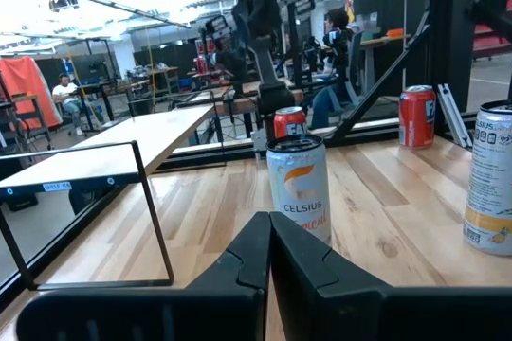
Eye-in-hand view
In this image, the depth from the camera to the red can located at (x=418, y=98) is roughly 62.2 centimeters.
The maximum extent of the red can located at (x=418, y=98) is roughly 12.8 centimeters.
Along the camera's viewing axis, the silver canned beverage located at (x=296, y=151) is 28.0 centimeters out.
